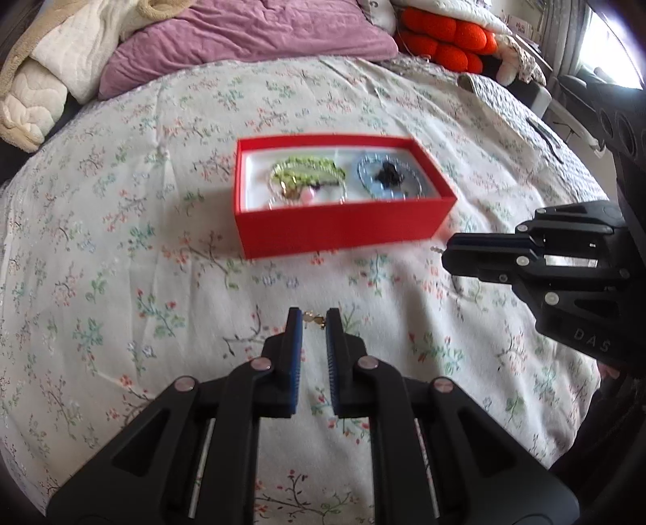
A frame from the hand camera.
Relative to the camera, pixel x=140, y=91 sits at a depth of 31 cm.
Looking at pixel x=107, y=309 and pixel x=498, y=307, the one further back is pixel x=498, y=307.
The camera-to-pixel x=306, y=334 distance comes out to 17 cm.
